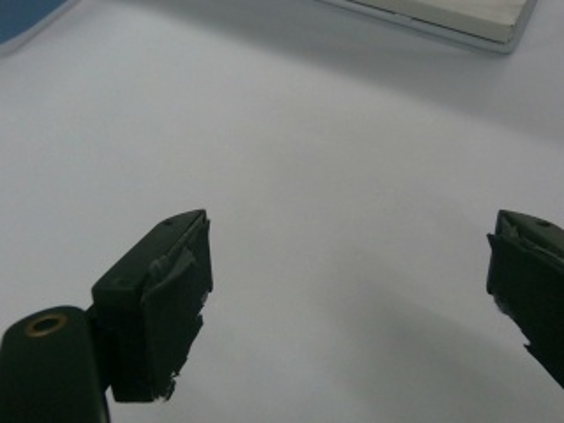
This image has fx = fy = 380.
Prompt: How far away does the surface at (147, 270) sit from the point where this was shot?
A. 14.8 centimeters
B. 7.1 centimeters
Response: B

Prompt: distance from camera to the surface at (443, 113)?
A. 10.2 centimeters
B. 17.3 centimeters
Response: B

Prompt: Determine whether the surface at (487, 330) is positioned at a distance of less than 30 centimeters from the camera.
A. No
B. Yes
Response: B

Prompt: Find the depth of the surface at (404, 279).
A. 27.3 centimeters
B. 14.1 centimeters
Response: B

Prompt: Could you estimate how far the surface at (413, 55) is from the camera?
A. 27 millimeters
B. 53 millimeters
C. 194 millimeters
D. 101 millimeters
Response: C

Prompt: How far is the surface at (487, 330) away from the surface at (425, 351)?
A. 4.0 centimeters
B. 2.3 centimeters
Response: B

